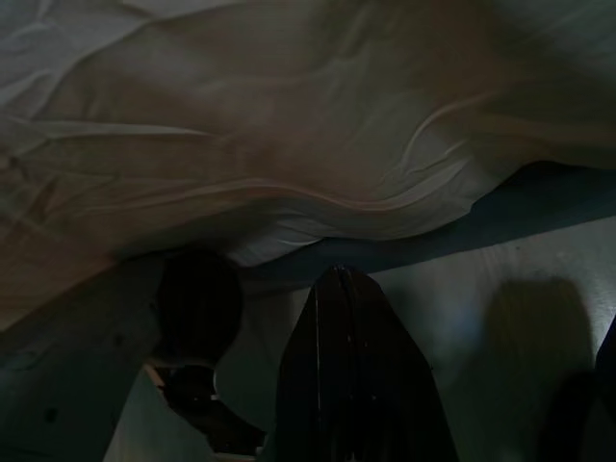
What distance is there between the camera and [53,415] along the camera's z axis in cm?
19.0

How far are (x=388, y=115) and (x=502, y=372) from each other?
0.46 m

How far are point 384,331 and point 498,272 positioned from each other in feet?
1.67

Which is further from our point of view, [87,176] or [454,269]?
[454,269]

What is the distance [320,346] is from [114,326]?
0.20 m

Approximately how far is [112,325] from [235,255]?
155mm

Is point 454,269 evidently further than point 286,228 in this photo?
Yes

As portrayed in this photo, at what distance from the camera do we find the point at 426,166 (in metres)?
0.23

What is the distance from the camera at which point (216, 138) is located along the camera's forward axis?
0.560 ft

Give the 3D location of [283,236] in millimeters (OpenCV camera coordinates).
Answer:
(-22, 9, 343)

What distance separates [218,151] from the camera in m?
0.18

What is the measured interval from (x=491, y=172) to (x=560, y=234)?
1.061 ft

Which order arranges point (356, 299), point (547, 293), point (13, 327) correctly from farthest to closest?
1. point (547, 293)
2. point (13, 327)
3. point (356, 299)

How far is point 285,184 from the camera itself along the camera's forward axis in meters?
0.23

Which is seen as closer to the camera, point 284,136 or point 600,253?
point 284,136

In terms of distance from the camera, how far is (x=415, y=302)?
0.55 metres

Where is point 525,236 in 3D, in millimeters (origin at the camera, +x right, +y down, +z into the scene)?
(284, 13, 509)

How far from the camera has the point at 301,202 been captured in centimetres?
26.0

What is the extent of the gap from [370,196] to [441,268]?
0.34 meters

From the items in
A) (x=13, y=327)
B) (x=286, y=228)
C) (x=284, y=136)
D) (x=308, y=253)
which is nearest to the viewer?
(x=284, y=136)

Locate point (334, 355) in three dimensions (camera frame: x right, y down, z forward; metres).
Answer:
(0.005, 0.024, 0.072)

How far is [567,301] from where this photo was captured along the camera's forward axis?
1.610 feet

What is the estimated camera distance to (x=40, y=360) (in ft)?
0.65
